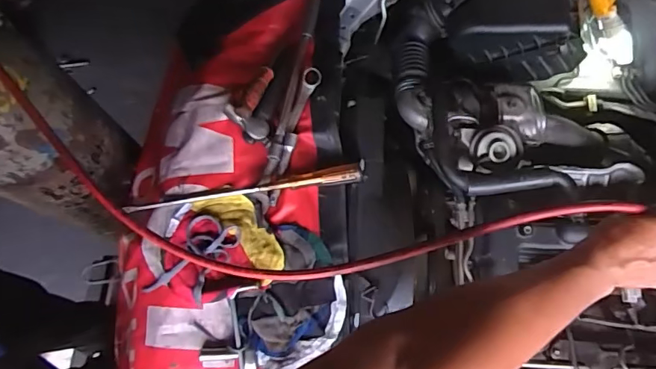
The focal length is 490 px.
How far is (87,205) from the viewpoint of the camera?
873 mm

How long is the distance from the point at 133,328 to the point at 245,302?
0.668 ft

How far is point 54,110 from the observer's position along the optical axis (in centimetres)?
67.8

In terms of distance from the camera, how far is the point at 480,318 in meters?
0.386

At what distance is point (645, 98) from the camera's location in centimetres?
105.5

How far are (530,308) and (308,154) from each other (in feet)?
1.555

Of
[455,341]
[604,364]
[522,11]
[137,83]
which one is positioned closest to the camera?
[455,341]

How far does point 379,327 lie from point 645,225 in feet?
0.996

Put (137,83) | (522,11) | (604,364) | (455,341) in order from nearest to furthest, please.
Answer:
(455,341) → (604,364) → (522,11) → (137,83)

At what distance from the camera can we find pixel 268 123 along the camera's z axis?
0.819m

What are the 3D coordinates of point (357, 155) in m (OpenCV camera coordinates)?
(0.047, -0.046, 0.789)

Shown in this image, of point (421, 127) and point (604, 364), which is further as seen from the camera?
point (421, 127)

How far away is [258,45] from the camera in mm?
859

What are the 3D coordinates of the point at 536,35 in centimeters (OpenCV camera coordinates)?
(36.7, -26.3, 87.1)

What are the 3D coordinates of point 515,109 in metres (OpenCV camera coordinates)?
(0.319, -0.128, 0.842)

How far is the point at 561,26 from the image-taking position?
0.855m

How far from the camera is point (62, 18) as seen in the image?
1892mm

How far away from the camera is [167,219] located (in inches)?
31.21

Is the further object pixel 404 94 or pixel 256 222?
pixel 404 94

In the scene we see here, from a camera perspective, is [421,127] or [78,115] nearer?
[78,115]

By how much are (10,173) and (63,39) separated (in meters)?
1.443

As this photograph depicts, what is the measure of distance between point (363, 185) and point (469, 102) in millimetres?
257

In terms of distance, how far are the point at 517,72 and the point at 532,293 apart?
0.697 metres
